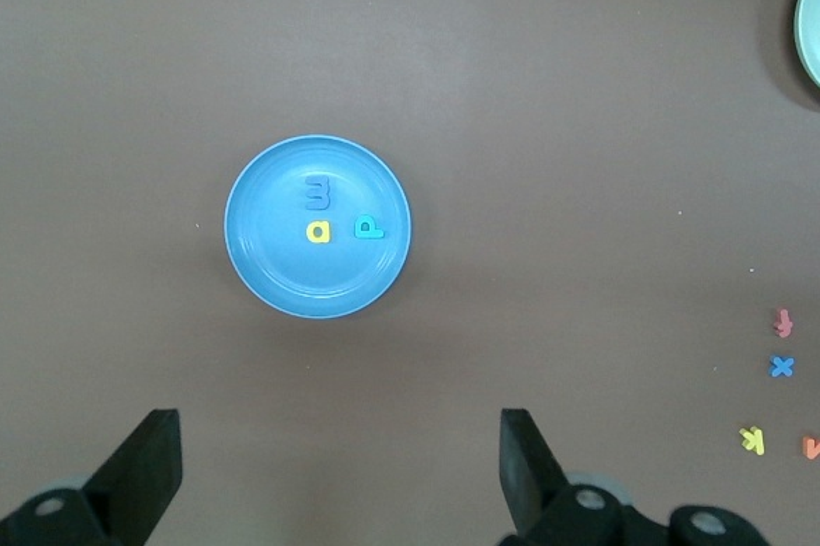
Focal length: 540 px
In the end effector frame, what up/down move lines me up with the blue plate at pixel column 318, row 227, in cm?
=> Up by 1.2 centimeters.
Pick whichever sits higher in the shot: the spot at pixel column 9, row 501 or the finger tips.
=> The finger tips.
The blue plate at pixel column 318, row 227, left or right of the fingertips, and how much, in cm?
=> Left by 5.4 centimeters.
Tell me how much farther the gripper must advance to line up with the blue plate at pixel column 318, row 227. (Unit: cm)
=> 43.0 centimeters.
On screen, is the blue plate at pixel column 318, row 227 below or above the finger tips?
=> Above.
